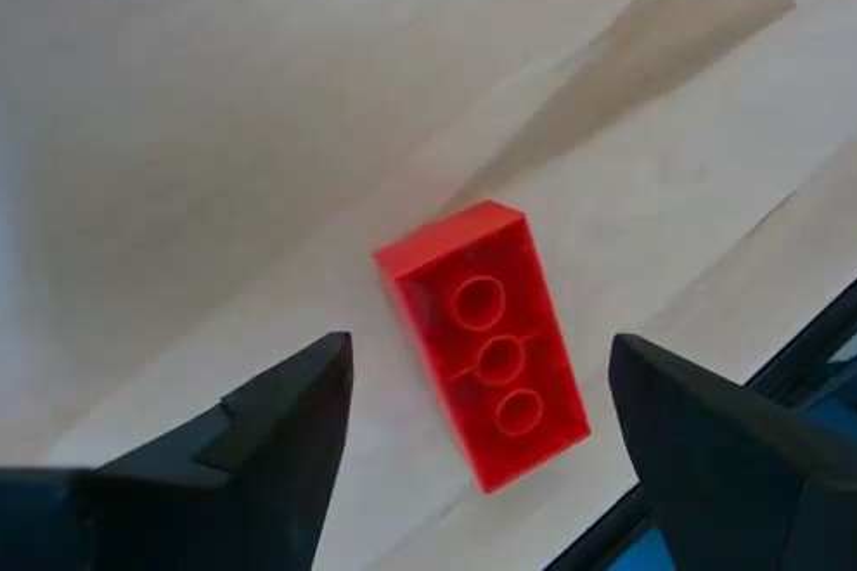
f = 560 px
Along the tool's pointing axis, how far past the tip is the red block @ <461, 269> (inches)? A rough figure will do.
1
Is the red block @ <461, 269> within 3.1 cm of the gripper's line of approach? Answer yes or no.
Yes
